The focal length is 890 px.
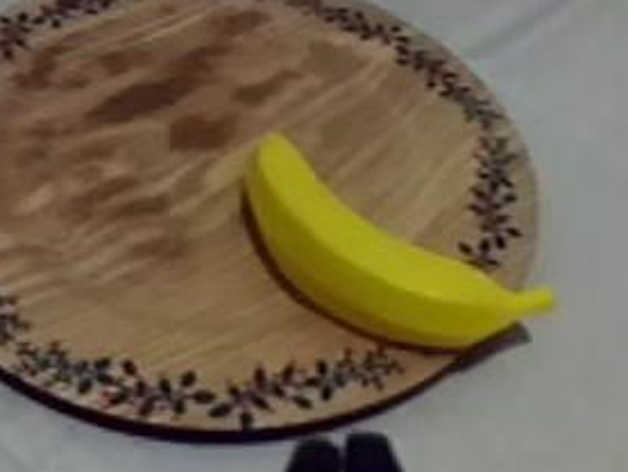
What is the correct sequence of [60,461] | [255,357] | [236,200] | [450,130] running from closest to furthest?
[60,461], [255,357], [236,200], [450,130]

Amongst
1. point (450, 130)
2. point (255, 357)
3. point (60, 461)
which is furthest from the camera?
point (450, 130)

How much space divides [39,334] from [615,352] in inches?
9.48

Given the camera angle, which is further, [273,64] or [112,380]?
[273,64]

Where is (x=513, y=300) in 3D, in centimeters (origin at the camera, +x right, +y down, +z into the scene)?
(7.7, 2.5, 33.3)

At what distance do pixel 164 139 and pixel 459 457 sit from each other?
19.8 cm

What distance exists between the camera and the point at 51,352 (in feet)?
1.03

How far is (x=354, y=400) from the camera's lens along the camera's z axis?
318 millimetres

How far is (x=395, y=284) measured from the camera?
324mm

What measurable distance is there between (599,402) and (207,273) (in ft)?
0.56

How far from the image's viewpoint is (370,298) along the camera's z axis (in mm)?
329

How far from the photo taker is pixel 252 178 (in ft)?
1.23

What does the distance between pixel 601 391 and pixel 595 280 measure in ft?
0.20

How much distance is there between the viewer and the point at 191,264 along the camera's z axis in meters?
0.36

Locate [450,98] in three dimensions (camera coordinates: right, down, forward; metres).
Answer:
(0.070, -0.071, 0.451)

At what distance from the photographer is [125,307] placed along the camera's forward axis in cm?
33.8

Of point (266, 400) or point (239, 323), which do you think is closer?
point (266, 400)

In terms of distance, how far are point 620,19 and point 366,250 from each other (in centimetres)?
32.9

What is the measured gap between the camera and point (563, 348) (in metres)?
0.37

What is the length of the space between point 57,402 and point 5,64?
0.20 m

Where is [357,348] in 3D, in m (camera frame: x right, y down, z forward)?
(0.016, 0.043, 0.336)

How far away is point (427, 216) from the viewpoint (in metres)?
0.39

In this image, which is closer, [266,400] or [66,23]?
[266,400]
